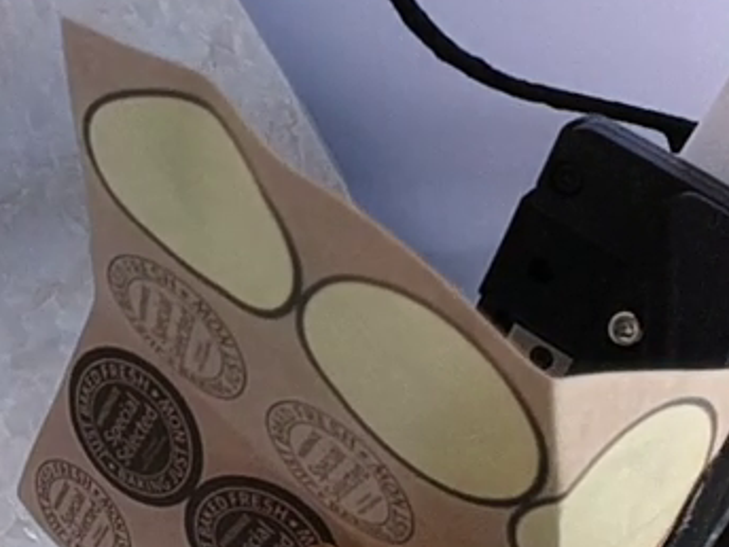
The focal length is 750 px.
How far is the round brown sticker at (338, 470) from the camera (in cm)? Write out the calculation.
Physical span ≈ 2.3 cm
Endpoints: (274, 406), (407, 539)
Apparent span = √((407 − 274)² + (539 − 406)²) = 188 px
Distance = focal length × physical span ÷ apparent span = 750 × 2.3 ÷ 188 = 9.2 cm
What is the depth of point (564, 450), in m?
0.066
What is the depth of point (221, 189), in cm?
8.1
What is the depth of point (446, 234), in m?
0.717
